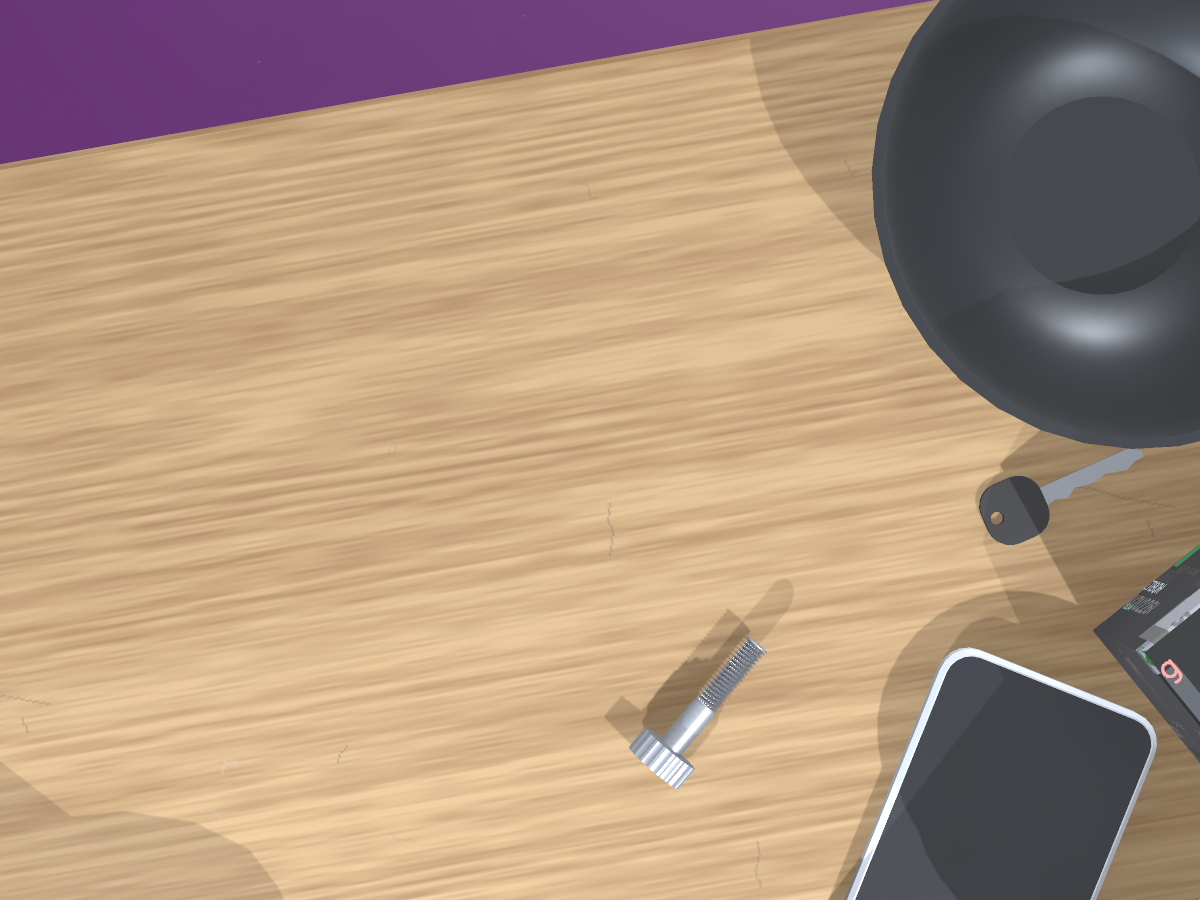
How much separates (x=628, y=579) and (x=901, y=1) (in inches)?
31.48

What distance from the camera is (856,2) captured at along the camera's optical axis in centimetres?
152.2

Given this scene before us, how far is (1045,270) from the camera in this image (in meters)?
0.79

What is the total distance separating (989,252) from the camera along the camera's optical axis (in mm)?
789

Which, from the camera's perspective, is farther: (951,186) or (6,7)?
(6,7)

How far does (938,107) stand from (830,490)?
118 millimetres

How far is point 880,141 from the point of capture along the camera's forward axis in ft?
2.41

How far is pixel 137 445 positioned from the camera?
0.80 m

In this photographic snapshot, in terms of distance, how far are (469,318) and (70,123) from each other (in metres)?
0.79

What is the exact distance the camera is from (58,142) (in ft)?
5.00

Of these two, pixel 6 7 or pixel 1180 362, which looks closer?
pixel 1180 362

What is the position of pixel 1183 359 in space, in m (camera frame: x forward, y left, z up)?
(0.777, -0.171, 0.026)

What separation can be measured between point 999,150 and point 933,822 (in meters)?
0.20

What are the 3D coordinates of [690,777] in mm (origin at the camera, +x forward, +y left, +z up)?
(798, -27, -98)

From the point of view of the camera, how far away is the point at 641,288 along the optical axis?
2.610ft

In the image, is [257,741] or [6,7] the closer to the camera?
[257,741]

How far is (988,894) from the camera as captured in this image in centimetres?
79.1
